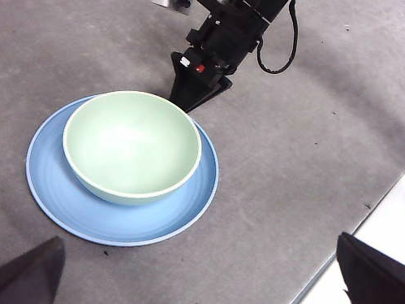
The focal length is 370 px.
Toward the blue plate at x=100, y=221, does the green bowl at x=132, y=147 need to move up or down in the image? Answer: Down.
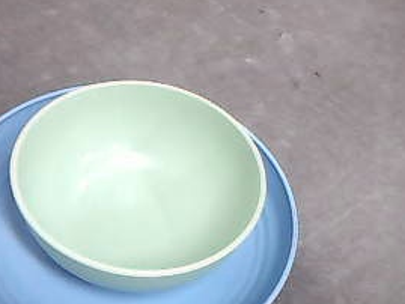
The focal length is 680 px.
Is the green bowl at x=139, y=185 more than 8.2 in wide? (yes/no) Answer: No.
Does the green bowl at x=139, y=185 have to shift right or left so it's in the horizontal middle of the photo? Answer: Right.
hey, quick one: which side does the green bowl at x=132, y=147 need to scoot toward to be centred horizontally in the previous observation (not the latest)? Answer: Right.
